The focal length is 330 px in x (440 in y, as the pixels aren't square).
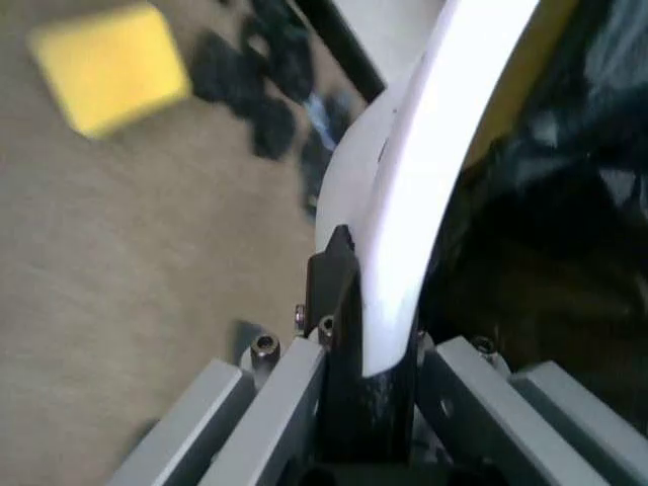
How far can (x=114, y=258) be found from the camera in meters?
0.340

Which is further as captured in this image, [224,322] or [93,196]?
[224,322]

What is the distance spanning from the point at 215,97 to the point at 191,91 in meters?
0.028

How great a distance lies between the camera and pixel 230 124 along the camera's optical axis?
1.333ft

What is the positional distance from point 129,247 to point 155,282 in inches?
1.58

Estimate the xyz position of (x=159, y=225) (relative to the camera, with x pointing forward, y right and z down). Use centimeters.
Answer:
(36.9, -18.3, -1.7)

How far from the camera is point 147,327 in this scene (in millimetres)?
362

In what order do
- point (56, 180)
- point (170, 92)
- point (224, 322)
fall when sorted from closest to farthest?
point (56, 180) < point (170, 92) < point (224, 322)

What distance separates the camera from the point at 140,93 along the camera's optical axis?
33.2cm

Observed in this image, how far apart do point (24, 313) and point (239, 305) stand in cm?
21.0

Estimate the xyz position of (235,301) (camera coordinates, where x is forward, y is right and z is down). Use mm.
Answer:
(425, -112, 55)

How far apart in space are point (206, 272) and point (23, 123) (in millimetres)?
198

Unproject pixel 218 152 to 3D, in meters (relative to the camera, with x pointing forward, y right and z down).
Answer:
(0.403, -0.127, -0.086)

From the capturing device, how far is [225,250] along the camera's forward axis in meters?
0.417

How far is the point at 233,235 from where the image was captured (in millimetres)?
422

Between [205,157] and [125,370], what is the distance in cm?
19.9

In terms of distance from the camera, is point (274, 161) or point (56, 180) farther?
point (274, 161)

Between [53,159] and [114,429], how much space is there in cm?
21.3

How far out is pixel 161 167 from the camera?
0.367 m

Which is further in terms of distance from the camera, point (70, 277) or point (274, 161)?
point (274, 161)

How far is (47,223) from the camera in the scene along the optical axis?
299 mm

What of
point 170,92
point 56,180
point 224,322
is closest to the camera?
point 56,180

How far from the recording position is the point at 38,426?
0.303m
